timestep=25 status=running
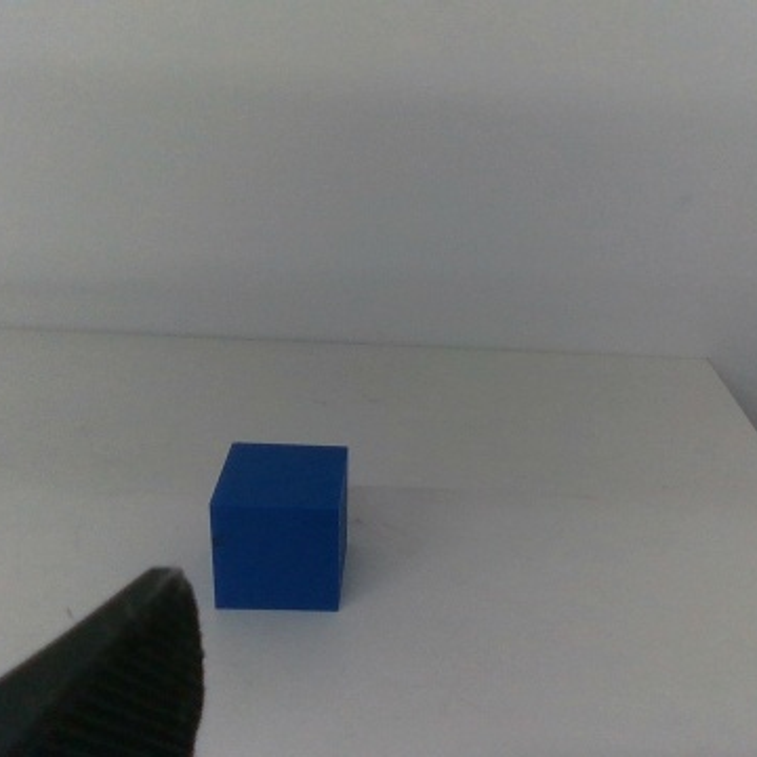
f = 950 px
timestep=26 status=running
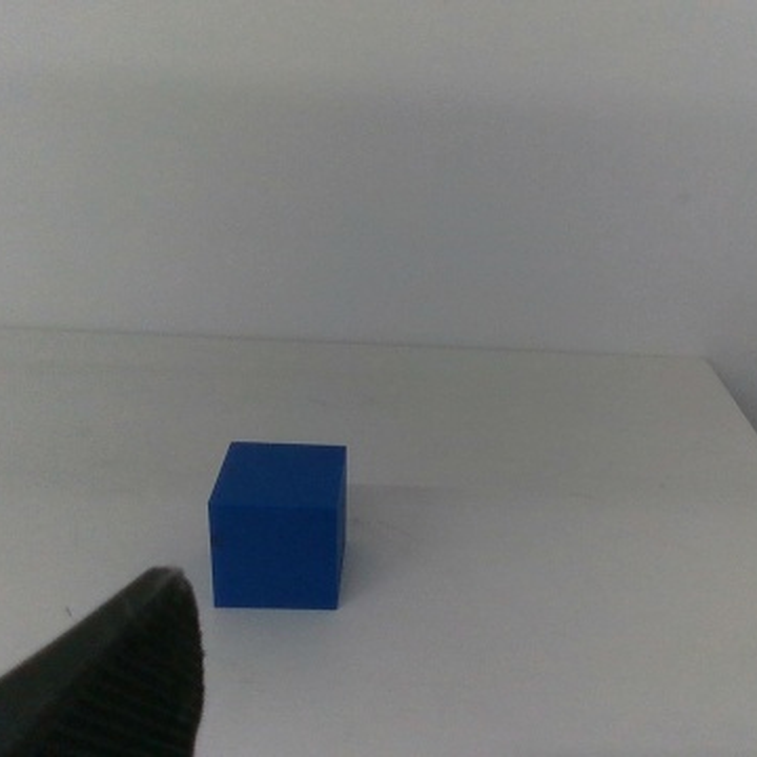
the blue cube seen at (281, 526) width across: 5.4 cm
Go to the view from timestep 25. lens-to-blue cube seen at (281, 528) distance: 37.4 cm
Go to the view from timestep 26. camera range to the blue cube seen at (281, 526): 37.4 cm
